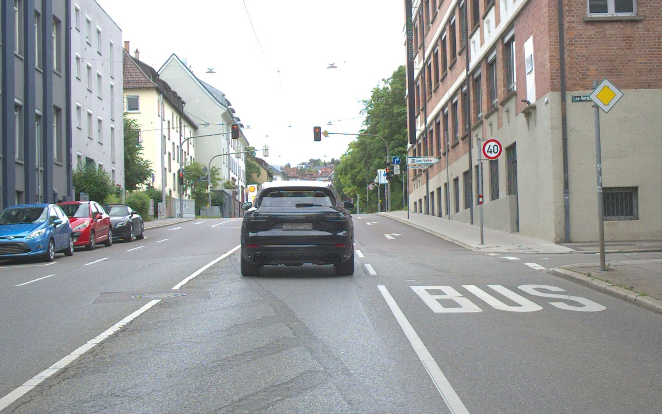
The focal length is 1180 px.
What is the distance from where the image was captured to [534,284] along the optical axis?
60.6 feet

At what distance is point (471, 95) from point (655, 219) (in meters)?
21.0

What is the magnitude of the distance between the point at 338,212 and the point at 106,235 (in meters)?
17.5

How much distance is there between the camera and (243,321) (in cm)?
1366

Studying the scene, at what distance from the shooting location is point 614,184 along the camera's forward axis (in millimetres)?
31053

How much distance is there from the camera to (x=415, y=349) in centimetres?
1120

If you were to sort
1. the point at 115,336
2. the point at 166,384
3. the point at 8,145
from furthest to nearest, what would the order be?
the point at 8,145 → the point at 115,336 → the point at 166,384

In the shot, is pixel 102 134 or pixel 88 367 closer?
pixel 88 367

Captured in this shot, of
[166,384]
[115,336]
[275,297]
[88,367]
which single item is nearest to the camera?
[166,384]

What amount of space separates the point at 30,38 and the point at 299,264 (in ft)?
87.6

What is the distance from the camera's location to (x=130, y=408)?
8.35 metres

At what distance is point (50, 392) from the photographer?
8.94 metres

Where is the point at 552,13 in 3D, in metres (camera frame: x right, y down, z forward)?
(6.12, -5.14, 32.36)

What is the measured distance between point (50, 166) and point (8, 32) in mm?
5688

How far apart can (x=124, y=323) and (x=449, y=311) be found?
399 cm

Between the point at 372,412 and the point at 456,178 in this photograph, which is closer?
the point at 372,412

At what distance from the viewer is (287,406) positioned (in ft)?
27.6

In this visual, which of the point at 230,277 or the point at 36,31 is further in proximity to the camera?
the point at 36,31

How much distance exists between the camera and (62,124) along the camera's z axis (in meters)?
47.1

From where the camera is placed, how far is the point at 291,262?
19.6 meters

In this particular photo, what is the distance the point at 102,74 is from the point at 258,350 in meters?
60.5

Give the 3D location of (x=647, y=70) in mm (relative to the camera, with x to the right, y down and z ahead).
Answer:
(8503, -3519, 31537)

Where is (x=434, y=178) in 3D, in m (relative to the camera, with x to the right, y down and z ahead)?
(6.30, -1.43, 70.58)
